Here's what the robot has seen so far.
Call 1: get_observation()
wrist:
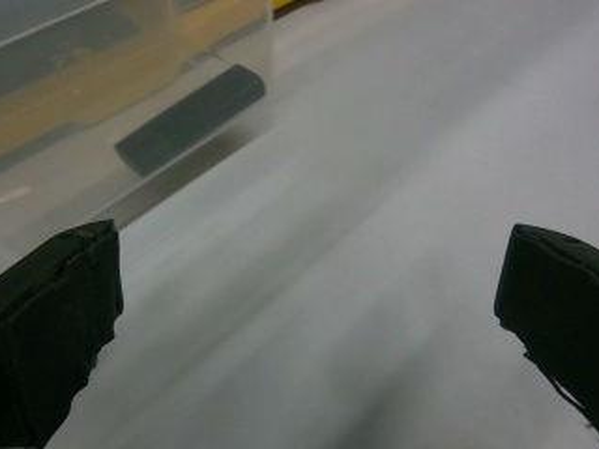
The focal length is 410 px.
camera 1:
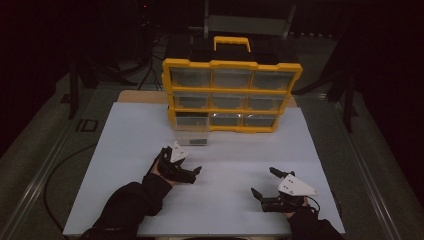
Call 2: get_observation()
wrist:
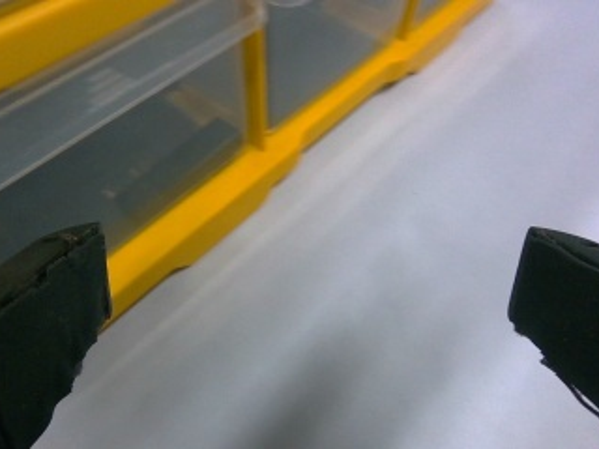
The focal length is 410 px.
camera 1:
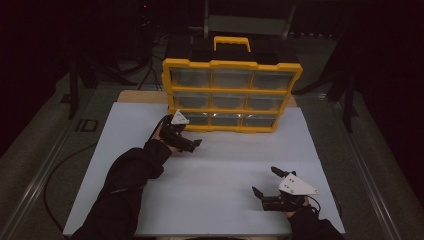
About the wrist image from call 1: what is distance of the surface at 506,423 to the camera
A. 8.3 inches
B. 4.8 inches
B
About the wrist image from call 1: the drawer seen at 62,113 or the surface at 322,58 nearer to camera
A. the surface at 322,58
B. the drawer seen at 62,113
B
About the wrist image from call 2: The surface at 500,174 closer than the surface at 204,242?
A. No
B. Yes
A
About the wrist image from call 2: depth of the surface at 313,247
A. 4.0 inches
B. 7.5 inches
B
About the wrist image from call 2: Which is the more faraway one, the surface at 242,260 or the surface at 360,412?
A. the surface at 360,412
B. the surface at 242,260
B
